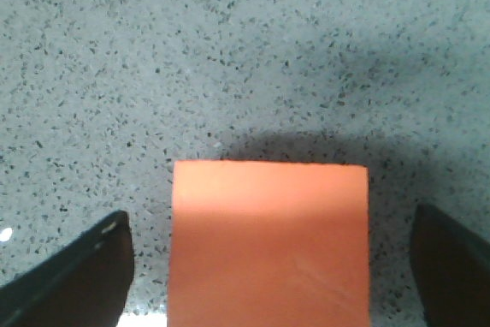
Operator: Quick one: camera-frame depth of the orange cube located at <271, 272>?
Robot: around 4.8 inches
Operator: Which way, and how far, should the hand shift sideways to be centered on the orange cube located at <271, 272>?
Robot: 0.1 inches to the left
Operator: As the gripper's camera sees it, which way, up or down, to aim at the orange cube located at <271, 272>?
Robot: down
